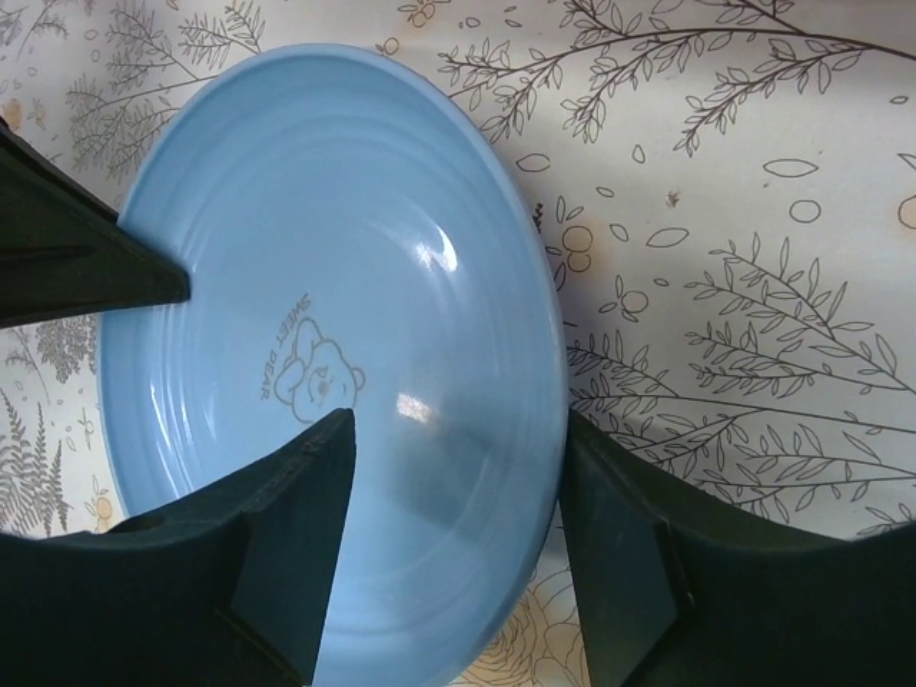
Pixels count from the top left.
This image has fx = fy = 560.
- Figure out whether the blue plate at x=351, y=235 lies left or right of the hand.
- Left!
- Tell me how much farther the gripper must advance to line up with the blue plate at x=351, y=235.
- Looks like 2.8 inches.
